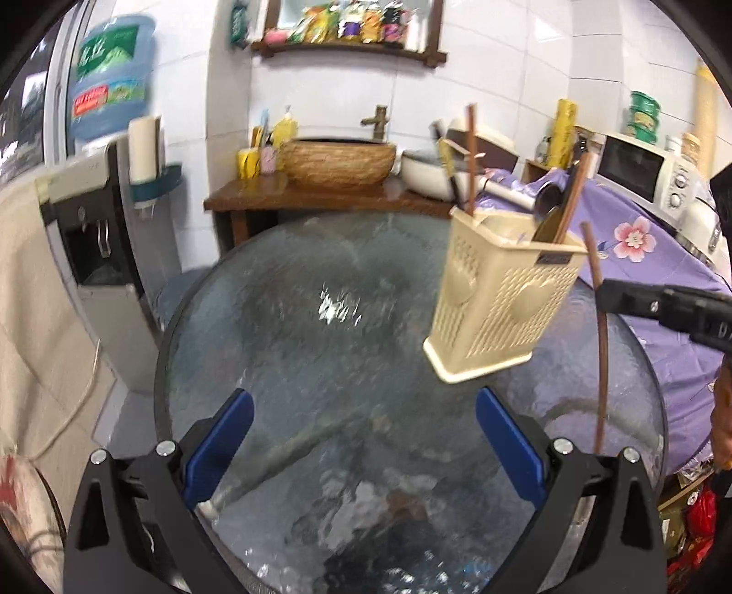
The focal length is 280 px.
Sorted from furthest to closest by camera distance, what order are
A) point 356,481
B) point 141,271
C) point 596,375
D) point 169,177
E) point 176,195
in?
point 176,195 > point 141,271 > point 169,177 > point 596,375 > point 356,481

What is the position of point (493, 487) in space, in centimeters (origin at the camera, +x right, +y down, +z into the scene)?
(10.7, 15.0, 18.1)

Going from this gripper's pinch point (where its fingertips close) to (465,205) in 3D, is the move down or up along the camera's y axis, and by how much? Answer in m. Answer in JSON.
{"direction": "up", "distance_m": 0.121}

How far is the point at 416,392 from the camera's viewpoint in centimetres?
26.0

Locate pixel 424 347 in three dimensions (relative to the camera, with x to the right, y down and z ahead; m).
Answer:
(0.066, 0.043, 0.306)

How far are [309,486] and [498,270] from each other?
215 mm

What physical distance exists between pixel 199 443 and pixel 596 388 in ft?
1.353

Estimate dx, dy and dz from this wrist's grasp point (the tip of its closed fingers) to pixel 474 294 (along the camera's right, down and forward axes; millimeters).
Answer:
(87, -46, 81)

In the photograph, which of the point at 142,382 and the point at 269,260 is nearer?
the point at 269,260

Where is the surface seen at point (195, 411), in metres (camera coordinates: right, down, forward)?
(-0.159, 0.097, 0.214)

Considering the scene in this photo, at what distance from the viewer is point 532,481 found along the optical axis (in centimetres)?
6.0

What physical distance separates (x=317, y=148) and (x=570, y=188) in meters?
0.654

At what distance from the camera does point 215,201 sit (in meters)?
0.702

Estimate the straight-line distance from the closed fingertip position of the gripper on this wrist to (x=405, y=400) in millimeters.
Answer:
138

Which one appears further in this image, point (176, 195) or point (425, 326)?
point (176, 195)

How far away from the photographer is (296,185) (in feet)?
2.690

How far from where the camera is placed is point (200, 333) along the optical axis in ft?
0.962

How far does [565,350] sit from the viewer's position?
0.321 meters

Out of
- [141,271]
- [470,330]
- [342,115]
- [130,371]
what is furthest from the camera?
[342,115]

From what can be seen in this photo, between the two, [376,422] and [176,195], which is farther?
[176,195]

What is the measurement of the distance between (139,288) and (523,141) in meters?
1.673

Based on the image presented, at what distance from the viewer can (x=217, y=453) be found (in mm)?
76

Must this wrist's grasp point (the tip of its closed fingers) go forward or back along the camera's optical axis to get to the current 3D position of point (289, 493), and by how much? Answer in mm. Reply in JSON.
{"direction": "forward", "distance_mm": 42}

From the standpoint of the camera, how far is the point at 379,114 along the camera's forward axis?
0.891m

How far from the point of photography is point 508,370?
287 millimetres

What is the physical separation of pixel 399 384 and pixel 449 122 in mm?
1195

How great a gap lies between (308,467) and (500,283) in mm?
206
